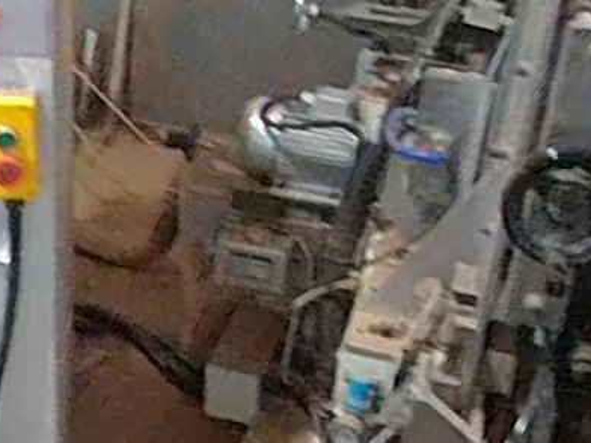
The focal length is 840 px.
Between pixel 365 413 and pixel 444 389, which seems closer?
pixel 444 389

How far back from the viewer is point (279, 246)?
155.1 centimetres

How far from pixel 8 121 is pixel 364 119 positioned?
67.5cm

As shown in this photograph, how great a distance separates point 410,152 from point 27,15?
0.596 m

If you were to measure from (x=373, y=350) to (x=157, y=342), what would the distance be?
151.4cm

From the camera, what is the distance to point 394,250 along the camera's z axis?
1.322 m

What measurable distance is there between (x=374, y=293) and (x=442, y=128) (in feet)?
0.962

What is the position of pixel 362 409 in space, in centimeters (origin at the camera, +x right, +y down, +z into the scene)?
(8.6, 24.1, 108.3)

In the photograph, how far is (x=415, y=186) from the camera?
1342mm

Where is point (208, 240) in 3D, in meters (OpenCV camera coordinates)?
(-0.160, 0.035, 1.551)

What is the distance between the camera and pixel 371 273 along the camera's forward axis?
1267 millimetres

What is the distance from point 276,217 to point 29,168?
2.000ft

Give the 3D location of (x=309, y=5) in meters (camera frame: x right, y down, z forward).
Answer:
(0.024, -0.364, 1.418)

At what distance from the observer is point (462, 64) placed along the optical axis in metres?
1.435

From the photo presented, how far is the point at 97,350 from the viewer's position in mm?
2347

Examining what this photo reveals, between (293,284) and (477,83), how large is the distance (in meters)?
0.536

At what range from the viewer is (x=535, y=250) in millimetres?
666

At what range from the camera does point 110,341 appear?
238.7 centimetres

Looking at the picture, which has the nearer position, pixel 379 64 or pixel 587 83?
pixel 587 83

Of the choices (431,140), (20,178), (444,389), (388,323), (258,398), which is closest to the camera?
(444,389)

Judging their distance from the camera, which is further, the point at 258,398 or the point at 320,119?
the point at 258,398

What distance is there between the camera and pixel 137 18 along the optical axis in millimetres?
2806

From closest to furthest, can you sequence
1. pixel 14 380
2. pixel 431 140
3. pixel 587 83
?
1. pixel 587 83
2. pixel 431 140
3. pixel 14 380
